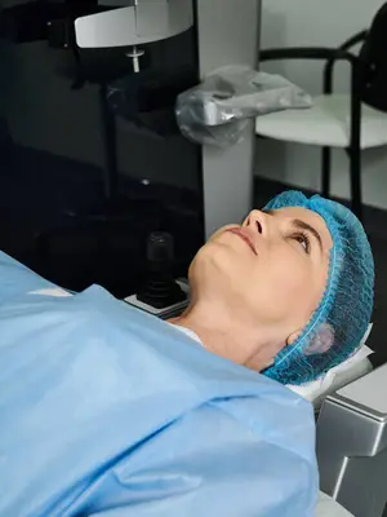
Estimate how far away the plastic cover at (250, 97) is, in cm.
170.2
